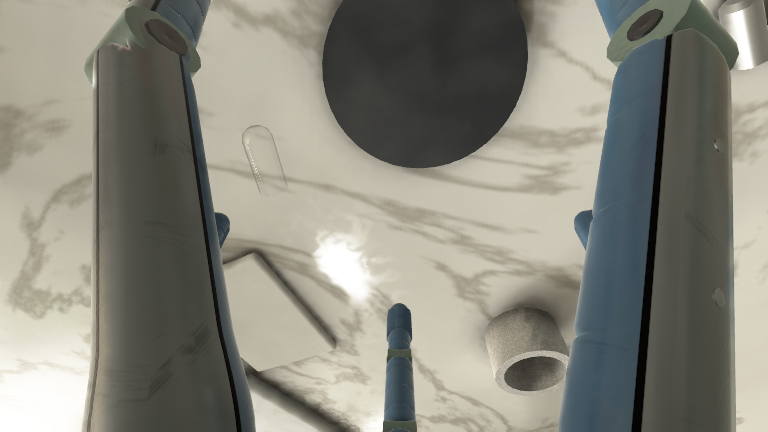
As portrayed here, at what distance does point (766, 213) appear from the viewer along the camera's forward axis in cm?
35.9

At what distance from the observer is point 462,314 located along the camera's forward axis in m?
0.451

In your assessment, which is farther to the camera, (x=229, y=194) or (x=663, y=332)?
(x=229, y=194)

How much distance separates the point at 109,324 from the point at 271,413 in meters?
0.606

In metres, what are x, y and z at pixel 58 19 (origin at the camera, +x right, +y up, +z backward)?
(-0.245, 0.148, -0.275)

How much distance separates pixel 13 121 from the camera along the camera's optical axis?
32.1 cm

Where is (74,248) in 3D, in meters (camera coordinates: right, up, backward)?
(-0.343, -0.036, -0.404)

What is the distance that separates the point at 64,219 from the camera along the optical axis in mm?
381

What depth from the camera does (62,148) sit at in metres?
0.335

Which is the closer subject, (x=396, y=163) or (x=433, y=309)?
(x=396, y=163)

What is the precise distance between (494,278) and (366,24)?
0.971 ft

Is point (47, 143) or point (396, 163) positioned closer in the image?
point (396, 163)

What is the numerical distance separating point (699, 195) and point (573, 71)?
11.45 inches

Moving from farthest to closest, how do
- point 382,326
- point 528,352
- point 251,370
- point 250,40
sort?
point 251,370, point 382,326, point 528,352, point 250,40

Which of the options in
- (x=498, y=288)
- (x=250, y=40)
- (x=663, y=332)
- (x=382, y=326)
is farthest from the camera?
(x=382, y=326)

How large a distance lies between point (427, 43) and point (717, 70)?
0.733 feet

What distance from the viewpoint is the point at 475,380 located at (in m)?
0.531

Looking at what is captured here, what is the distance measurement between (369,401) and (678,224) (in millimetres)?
605

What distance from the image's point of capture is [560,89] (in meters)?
0.296

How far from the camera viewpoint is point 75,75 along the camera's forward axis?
0.977ft

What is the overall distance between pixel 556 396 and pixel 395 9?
22.51 inches

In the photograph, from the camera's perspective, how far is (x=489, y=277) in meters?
0.415

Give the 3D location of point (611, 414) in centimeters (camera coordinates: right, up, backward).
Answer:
(2.3, -2.0, -3.7)
